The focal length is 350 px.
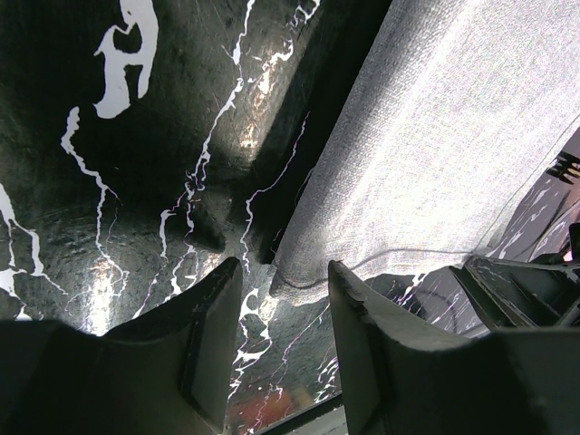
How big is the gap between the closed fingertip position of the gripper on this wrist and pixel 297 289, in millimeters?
24

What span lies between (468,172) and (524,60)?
0.067 m

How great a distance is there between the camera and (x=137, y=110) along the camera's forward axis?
9.8cm

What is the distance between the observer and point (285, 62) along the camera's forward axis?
0.114 meters

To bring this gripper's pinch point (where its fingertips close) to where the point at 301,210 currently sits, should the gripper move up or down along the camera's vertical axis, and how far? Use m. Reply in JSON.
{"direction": "up", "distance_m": 0.024}

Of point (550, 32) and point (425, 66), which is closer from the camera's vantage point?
point (425, 66)

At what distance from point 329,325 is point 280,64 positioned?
0.646 feet

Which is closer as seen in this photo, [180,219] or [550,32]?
[180,219]

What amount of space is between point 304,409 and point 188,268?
27.7 centimetres

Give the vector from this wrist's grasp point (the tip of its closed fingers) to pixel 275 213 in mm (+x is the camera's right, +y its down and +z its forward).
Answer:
(-5, -23, 6)

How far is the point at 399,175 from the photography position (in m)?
0.178

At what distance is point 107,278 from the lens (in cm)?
12.8

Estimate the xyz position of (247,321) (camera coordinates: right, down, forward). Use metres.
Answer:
(-0.024, 0.056, 0.196)

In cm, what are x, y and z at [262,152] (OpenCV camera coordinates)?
(-1.1, -2.5, 13.1)

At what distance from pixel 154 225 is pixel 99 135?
0.124 feet

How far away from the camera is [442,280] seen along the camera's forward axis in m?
0.343

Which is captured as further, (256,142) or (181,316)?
(256,142)

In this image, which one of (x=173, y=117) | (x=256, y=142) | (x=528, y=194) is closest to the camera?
(x=173, y=117)

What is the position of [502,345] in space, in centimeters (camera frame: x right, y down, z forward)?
(2.3, 1.4, 3.9)

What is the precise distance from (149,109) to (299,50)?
0.051 metres

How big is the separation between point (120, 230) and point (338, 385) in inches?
12.62

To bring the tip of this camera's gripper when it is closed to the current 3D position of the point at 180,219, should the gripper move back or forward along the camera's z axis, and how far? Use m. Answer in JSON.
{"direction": "back", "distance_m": 0.020}

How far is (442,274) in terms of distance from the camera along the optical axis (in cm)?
32.9

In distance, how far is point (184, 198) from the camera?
12.5 centimetres

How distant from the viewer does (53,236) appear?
0.352 feet

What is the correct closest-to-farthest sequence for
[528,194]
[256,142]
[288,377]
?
[256,142], [288,377], [528,194]

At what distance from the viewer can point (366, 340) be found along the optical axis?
8.6 centimetres
